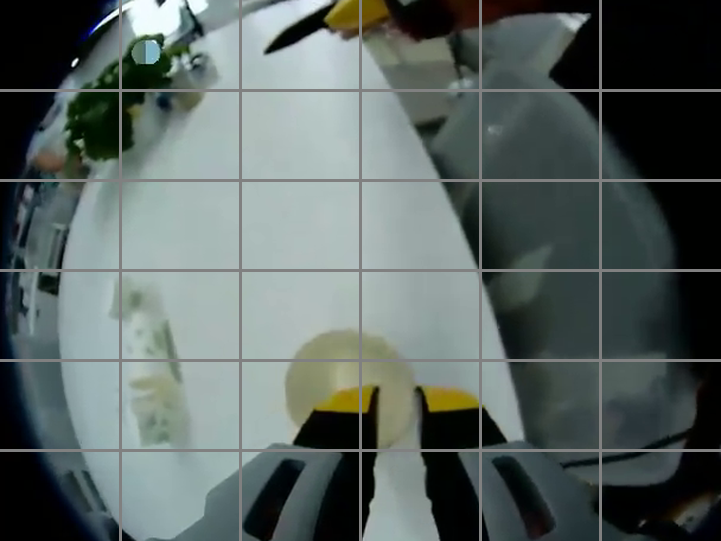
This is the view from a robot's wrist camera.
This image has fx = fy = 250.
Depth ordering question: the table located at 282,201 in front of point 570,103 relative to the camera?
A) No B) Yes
A

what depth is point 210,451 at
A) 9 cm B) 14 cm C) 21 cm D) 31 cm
C

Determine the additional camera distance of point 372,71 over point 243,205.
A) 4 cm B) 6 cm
B

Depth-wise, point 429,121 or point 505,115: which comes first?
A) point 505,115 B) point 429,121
A

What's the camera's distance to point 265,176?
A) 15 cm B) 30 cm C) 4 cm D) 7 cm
B

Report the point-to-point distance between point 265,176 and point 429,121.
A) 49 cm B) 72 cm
B

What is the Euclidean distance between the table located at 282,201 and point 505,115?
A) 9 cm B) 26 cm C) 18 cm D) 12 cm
B

